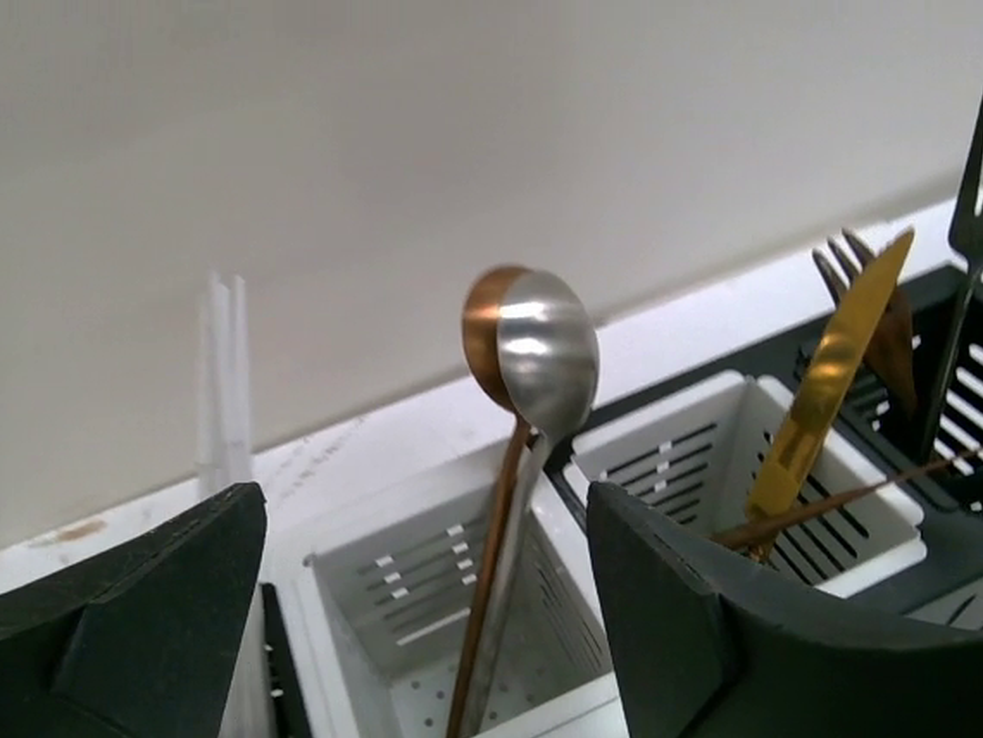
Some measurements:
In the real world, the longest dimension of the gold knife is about 9.6cm.
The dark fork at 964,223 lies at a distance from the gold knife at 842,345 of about 10.0cm.
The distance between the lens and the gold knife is 21.1cm.
